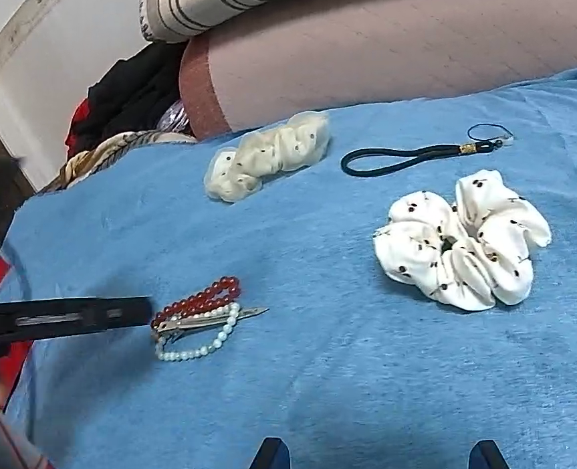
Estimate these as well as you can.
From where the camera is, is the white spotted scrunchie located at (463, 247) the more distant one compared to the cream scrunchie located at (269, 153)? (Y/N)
N
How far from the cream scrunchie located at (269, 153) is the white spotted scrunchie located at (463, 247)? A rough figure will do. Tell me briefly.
I'd say 23 centimeters.
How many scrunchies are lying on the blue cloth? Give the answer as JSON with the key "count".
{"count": 2}
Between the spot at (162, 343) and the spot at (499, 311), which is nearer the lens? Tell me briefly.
The spot at (499, 311) is in front.
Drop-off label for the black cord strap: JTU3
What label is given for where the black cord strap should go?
The black cord strap should go to JTU3.
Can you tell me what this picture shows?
A blue cloth surface holds two pale fabric scrunchies, a black cord strap, and red and whitish beaded strands with a thin pointed metal item, while a dark arm-like object reaches in from the left.
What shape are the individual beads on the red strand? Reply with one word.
Round
